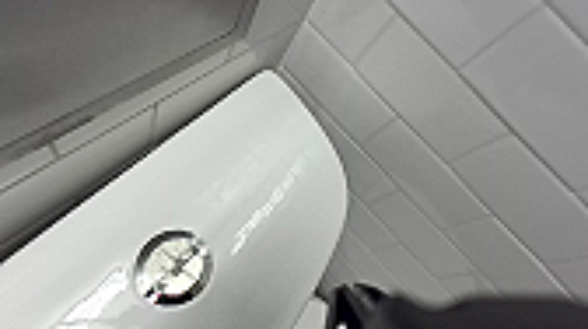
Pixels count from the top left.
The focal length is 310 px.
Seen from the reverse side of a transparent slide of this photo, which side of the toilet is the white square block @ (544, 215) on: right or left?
Left
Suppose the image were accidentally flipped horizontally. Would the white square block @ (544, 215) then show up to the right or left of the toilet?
Left
